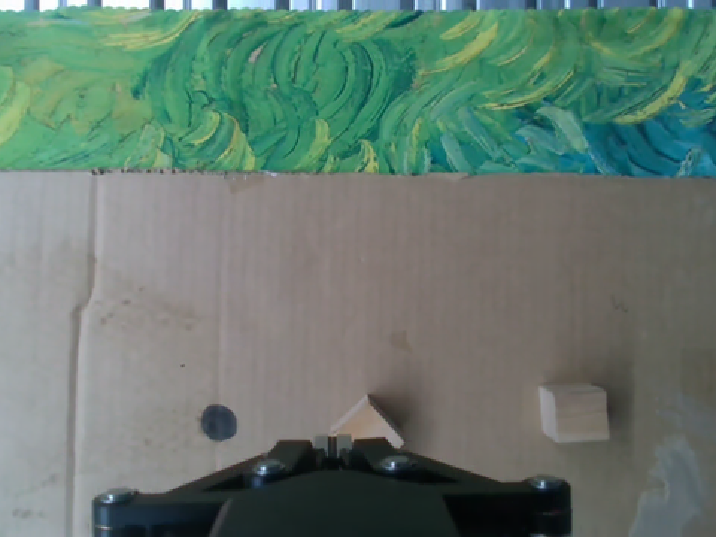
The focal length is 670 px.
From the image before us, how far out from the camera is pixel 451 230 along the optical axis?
16.57 inches

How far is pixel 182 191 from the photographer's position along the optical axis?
0.42m

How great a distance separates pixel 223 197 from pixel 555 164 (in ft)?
0.69

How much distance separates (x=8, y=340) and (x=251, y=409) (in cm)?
15.4

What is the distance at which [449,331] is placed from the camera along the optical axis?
41.8 cm

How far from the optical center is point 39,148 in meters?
0.42

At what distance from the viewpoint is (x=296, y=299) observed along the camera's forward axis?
0.42 meters

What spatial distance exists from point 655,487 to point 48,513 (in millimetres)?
372

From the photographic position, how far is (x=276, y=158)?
1.392 feet

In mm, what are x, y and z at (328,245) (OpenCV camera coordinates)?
(-18, -14, 418)

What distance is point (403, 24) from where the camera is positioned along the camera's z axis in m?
0.43

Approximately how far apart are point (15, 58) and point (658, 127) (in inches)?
16.08

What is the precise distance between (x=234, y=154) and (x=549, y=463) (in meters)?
0.27

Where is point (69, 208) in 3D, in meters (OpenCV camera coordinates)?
(-0.179, -0.037, 0.415)

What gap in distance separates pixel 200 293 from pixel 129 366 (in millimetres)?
62

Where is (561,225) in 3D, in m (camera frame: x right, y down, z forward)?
(0.127, -0.027, 0.423)

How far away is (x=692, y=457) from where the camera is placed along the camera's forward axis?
16.60 inches

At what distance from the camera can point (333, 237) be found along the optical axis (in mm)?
418
